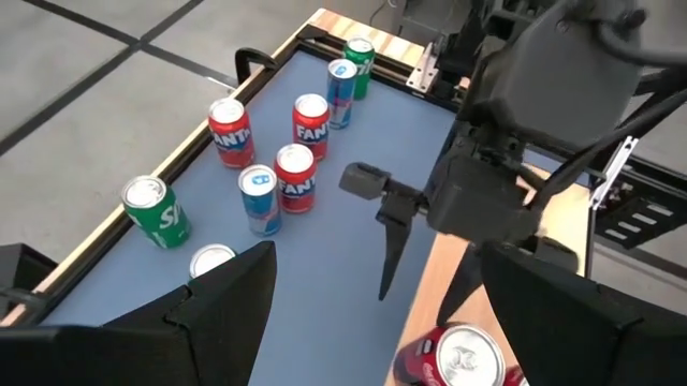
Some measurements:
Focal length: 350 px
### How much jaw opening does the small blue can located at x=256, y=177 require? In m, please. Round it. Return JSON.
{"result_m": 0.05}

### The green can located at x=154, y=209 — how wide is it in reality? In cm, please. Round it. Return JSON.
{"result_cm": 7}

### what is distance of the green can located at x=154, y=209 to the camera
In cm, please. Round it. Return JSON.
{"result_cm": 47}

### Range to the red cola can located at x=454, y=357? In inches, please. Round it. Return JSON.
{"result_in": 11}

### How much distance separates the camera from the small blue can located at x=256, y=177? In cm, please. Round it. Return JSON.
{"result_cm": 49}

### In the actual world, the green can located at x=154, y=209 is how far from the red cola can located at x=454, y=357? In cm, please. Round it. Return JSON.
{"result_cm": 41}

